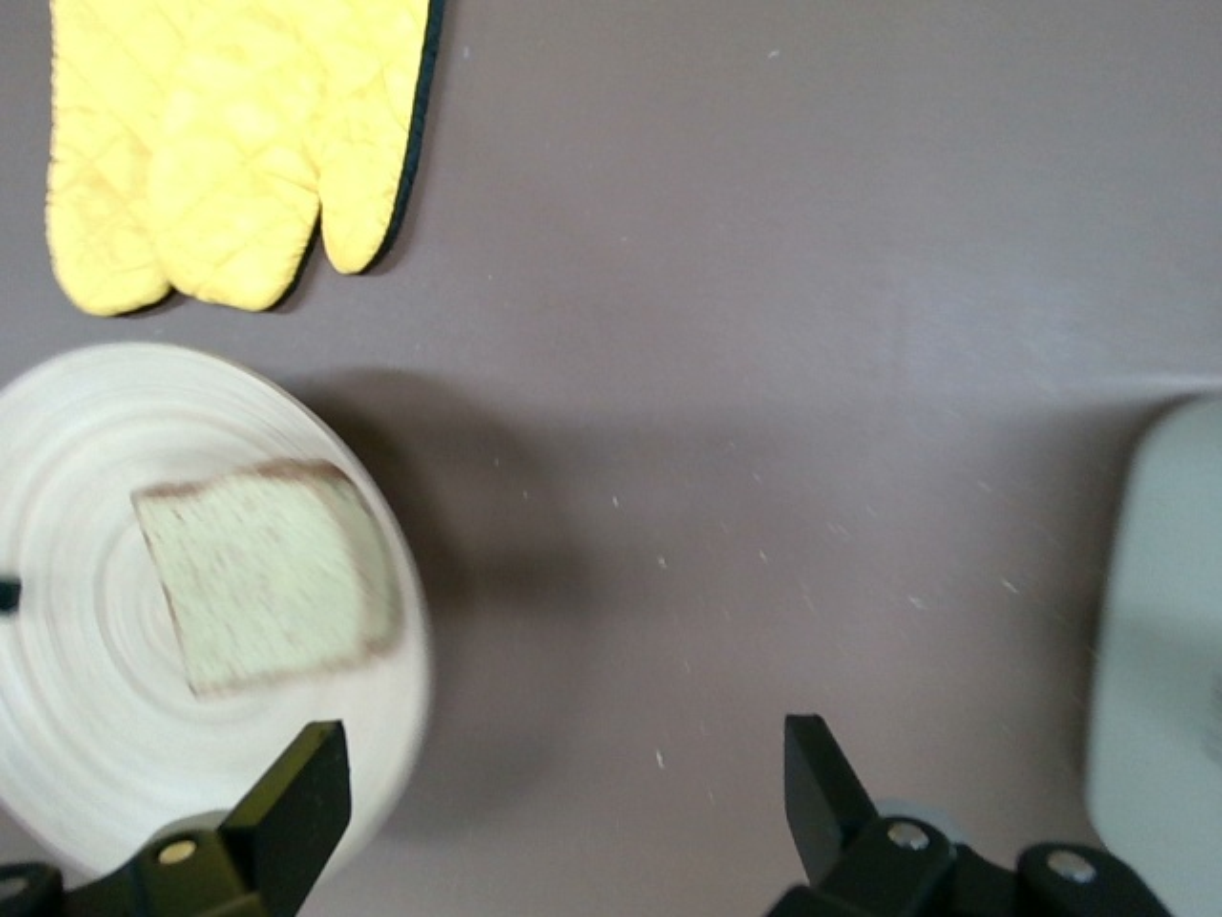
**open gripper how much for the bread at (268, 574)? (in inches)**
About 4.1 inches.

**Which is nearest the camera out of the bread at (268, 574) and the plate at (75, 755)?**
The bread.

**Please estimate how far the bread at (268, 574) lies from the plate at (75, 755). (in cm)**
About 21.1 centimeters.

